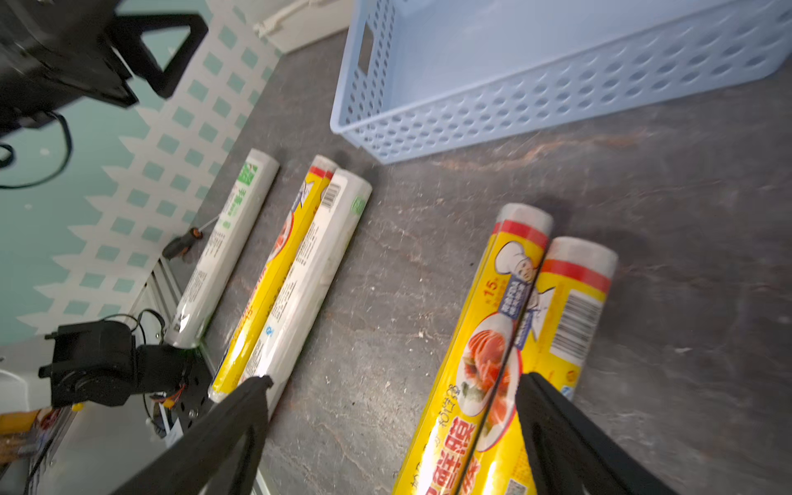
1. To be placed on the light blue basket seen at (474, 71), does the white roll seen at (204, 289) have to go down or up in the frame?
up
2. Horizontally in the photo, is the path from the light blue basket seen at (474, 71) to the white roll to the right or to the left?
left
3. Does the gripper overshoot the light blue basket seen at (474, 71) with its fingertips when it advances 10 cm in its pointing direction? Yes or no?
no
